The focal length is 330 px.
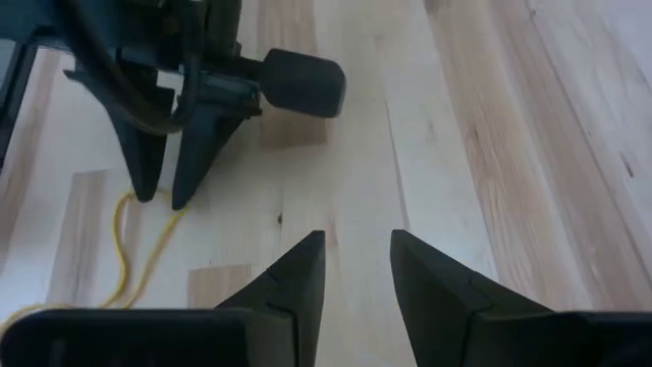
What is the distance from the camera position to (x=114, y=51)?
0.542 feet

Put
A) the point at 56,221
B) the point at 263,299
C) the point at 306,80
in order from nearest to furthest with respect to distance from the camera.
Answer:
1. the point at 263,299
2. the point at 306,80
3. the point at 56,221

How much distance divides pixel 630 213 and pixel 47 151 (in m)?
0.385

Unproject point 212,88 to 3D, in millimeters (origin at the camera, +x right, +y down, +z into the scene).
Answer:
(-62, -53, 177)

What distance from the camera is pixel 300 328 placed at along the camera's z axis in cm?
6.1

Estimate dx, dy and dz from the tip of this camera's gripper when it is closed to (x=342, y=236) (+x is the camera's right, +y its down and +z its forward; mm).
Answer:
(-1, 11, 89)

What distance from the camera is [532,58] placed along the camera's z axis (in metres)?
0.235

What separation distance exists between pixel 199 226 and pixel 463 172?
0.170 m

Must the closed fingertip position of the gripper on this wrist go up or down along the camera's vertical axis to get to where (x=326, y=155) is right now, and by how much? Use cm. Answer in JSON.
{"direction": "up", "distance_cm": 3.9}

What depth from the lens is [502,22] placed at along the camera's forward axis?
248 mm

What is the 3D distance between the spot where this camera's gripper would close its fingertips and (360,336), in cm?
9.3

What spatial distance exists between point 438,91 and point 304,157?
0.345 feet

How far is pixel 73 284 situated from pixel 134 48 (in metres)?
0.146

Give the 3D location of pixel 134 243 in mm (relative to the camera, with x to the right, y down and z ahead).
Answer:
(-121, 35, 206)

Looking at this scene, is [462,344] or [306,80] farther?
[306,80]

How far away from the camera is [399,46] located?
24.7cm

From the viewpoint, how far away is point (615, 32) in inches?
9.35

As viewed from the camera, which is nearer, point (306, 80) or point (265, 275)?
point (265, 275)

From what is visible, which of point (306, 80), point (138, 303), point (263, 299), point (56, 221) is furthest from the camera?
point (56, 221)

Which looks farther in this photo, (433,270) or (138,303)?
(138,303)

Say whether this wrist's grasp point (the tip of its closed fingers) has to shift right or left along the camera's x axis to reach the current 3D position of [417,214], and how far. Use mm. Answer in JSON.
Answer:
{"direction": "right", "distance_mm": 44}

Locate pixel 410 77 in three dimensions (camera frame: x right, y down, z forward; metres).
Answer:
(0.059, -0.078, 0.236)

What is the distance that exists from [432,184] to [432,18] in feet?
0.454

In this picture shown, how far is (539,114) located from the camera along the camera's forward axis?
0.218 metres

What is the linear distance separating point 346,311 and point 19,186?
0.240 m

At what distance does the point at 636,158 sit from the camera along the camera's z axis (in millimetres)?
202

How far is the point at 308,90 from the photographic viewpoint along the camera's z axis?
17.2cm
